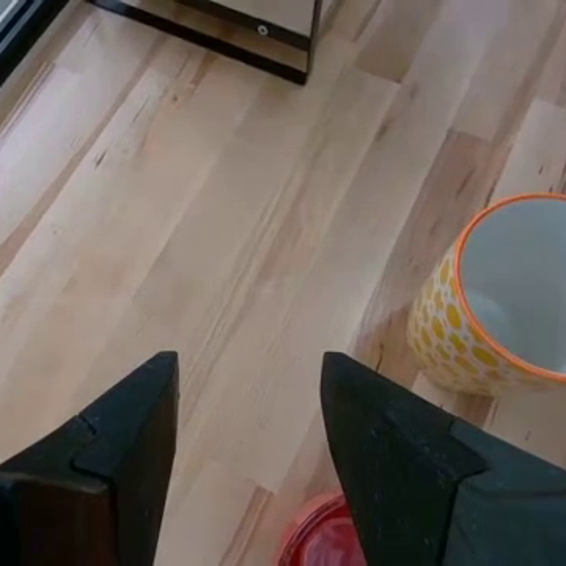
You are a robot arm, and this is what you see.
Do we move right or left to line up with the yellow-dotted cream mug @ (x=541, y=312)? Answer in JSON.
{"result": "right"}
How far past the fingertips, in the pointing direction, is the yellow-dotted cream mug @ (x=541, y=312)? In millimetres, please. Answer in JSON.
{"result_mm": 160}
